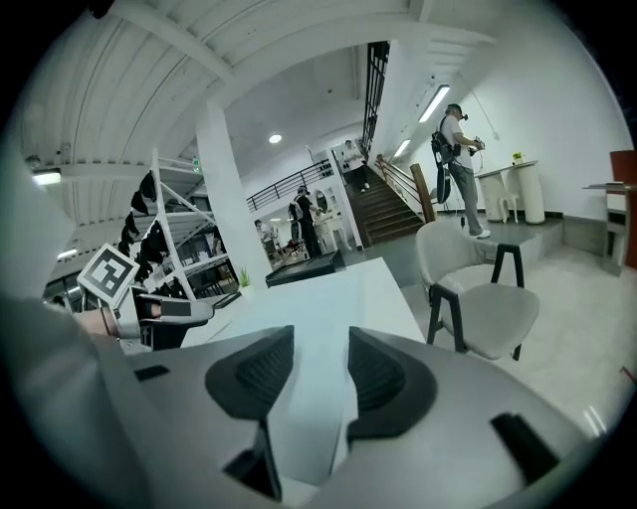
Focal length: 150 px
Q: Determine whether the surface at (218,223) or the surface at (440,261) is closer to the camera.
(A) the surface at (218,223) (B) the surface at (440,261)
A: B
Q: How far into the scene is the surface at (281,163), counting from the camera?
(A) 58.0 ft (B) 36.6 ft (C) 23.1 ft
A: C
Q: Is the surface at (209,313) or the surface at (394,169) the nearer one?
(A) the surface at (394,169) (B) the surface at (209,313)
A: B
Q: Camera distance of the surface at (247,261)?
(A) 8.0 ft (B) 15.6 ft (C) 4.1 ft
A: C
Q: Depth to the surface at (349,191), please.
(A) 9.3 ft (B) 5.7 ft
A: A
